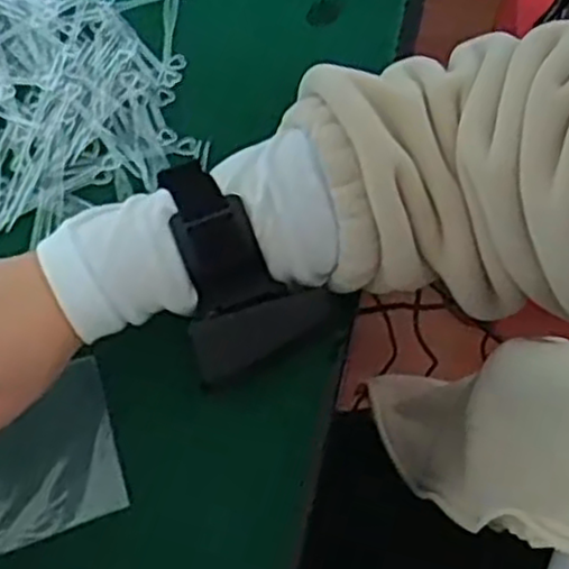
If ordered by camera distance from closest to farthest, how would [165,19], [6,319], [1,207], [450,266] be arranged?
[6,319], [450,266], [1,207], [165,19]

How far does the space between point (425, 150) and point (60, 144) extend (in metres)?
0.225

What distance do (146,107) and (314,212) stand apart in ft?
0.531

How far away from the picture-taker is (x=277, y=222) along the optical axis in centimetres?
38.9

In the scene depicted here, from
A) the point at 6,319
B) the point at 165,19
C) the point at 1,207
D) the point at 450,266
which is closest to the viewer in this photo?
the point at 6,319

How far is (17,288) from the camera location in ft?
1.211

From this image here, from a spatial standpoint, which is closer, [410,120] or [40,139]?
[410,120]

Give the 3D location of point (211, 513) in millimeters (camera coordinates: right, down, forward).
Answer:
(-34, 109, 403)

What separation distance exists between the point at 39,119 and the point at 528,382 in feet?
1.047

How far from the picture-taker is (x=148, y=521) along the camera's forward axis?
0.396 m

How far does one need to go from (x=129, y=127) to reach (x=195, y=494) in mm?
217

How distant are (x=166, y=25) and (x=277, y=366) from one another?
241mm

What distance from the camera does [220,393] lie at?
1.373 feet

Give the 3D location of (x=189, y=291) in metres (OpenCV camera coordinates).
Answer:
(-0.045, 0.003, 0.393)

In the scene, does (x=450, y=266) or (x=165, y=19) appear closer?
(x=450, y=266)

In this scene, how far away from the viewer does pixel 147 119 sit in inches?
19.43

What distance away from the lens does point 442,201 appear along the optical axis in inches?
15.26

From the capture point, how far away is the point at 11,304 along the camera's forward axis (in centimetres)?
36.1

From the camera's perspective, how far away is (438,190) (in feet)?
1.262

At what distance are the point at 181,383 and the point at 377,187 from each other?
13.9cm

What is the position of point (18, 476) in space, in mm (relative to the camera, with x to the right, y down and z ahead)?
(-133, 96, 430)

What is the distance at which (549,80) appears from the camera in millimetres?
348

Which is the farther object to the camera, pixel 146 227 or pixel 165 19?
pixel 165 19
